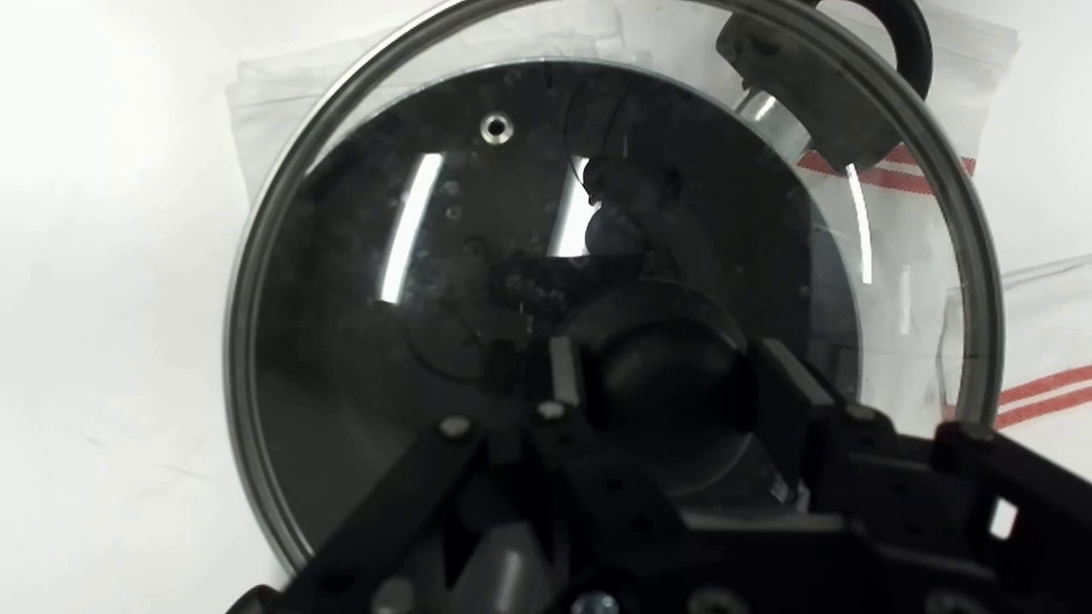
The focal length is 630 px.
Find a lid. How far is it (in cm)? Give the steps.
Pixel: (540, 186)
Opposite edges: (229, 315), (959, 161)
Apparent size = sqrt((959 - 229)**2 + (315 - 161)**2) = 746 px
Real size ~ 24.9 cm
Distance = focal length * real size / apparent size = 630 * 24.9 / 746 = 21.0 cm
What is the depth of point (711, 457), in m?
0.16
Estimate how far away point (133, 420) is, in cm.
33.9
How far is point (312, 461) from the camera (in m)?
0.21
